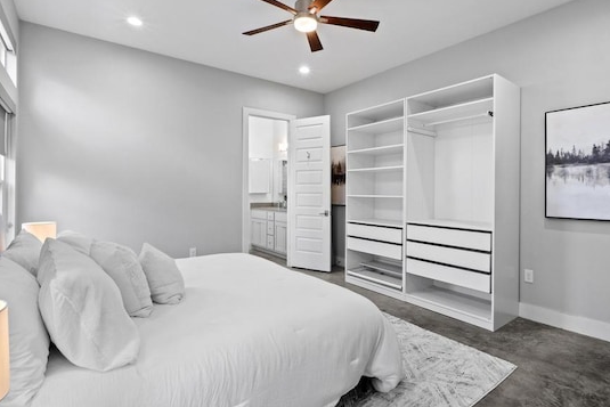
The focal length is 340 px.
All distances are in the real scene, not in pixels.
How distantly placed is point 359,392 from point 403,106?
3207 millimetres

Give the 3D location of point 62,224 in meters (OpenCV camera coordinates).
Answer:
(-2.49, 0.22, 3.65)

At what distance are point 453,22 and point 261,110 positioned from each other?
8.77 ft

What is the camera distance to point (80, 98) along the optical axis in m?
3.72

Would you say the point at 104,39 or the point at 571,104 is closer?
the point at 571,104

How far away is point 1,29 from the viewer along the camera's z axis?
2966 millimetres

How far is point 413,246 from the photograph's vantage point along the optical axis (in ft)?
11.6

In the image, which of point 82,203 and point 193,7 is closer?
point 193,7

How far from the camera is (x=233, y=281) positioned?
2.30 m

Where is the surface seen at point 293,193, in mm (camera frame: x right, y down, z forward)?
(-164, -151, 5257)

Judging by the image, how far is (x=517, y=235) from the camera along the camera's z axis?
3.12 m

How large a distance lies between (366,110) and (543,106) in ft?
6.14

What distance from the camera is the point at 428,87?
400 cm

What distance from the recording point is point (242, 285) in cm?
219

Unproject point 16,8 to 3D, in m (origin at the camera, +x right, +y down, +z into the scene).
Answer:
(-2.57, -1.74, 3.24)

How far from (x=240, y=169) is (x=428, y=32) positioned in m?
2.79

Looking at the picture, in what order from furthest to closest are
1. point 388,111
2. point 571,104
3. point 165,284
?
1. point 388,111
2. point 571,104
3. point 165,284

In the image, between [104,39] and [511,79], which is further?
[104,39]

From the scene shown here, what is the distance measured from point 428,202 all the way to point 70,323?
11.4 feet

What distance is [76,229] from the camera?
373 centimetres

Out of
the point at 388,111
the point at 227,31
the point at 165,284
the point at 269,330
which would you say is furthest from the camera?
the point at 388,111

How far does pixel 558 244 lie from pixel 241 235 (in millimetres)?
3612

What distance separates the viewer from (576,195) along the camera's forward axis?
109 inches
